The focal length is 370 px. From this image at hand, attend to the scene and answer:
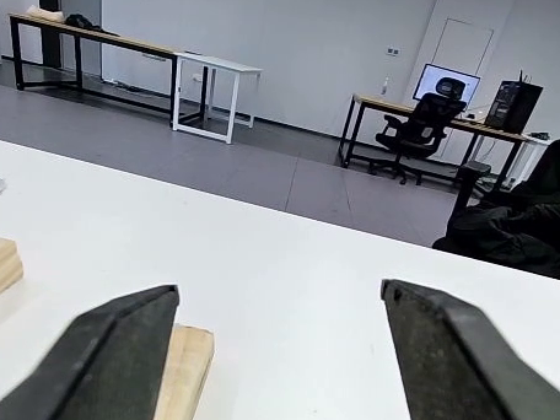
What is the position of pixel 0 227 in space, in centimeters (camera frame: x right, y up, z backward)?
(-23.2, -1.6, -31.9)

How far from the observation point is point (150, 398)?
81 mm

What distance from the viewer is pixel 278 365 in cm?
23.0

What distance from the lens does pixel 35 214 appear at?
13.74 inches

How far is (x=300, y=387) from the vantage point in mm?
217

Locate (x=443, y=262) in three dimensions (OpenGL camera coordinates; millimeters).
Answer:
(196, -62, -433)

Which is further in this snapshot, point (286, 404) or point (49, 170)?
point (49, 170)

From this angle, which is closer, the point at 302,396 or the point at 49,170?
the point at 302,396

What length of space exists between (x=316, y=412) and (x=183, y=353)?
8.3 centimetres

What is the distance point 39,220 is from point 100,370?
0.334 m

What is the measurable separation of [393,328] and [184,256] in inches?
10.43

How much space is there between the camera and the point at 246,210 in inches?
17.65

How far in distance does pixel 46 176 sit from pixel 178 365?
0.333 meters

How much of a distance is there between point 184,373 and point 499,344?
0.167 meters

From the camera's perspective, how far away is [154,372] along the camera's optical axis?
0.276 ft

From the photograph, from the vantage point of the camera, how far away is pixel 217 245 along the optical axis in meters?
0.358

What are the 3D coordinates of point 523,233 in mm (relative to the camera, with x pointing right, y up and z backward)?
(646, -64, -966)

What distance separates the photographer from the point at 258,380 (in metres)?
0.217

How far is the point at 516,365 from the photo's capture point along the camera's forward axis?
0.189ft

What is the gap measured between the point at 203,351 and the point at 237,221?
21.8cm

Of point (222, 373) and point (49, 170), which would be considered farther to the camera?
point (49, 170)
